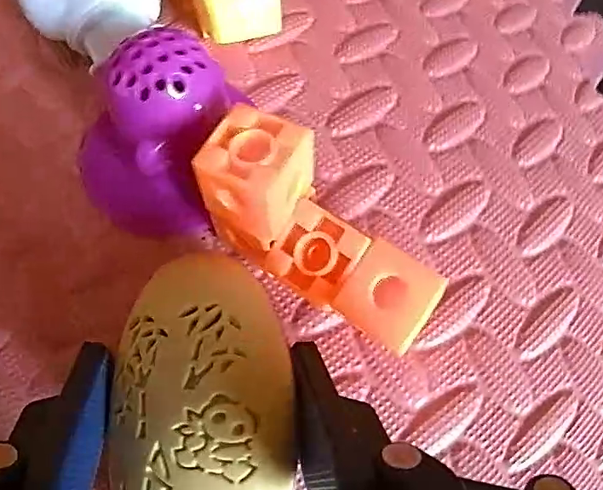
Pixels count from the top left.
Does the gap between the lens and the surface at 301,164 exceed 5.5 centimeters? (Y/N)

Y.

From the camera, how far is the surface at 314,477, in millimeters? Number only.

91

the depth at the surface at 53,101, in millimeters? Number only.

158

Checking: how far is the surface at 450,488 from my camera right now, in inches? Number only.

2.9

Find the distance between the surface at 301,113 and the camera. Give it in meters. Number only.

0.163

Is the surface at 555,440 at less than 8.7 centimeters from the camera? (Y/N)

N.

